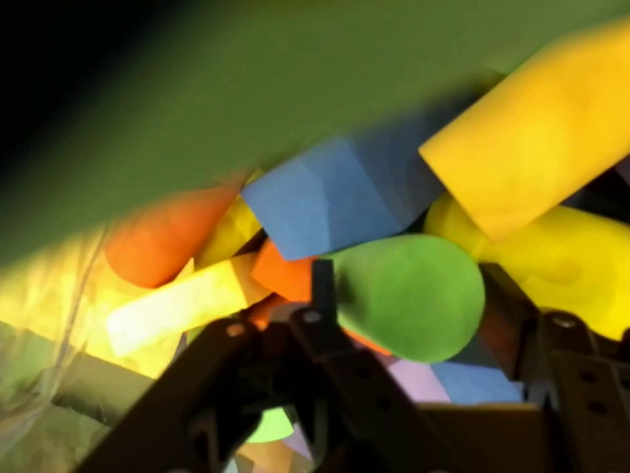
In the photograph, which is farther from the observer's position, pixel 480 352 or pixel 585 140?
pixel 480 352

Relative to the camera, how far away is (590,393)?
0.09 meters

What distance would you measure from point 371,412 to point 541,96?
100mm

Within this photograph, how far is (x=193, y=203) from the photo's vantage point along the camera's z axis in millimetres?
191

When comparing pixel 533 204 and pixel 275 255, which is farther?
pixel 275 255

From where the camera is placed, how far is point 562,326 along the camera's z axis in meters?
0.12

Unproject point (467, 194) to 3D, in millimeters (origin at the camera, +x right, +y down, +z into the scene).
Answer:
(45, -13, 143)

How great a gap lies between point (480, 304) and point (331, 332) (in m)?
0.05

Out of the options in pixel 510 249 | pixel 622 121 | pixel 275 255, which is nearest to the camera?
pixel 622 121

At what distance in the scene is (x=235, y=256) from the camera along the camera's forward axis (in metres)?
0.22

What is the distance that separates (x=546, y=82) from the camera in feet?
0.43

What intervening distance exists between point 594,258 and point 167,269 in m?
0.16

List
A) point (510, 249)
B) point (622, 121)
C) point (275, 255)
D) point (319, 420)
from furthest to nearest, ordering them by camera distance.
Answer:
1. point (275, 255)
2. point (510, 249)
3. point (622, 121)
4. point (319, 420)

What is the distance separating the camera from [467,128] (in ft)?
0.47

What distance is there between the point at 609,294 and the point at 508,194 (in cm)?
5.0

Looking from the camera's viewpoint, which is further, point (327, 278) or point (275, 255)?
point (275, 255)

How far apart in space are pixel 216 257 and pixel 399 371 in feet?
0.33

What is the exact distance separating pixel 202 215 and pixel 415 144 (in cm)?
8.8

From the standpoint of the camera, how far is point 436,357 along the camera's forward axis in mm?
140

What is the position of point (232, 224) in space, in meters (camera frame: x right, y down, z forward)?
(-0.037, -0.006, 0.218)

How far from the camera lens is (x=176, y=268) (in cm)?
21.0

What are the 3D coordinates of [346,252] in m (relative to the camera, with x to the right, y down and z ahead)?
(0.011, 0.006, 0.171)

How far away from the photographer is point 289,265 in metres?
0.21
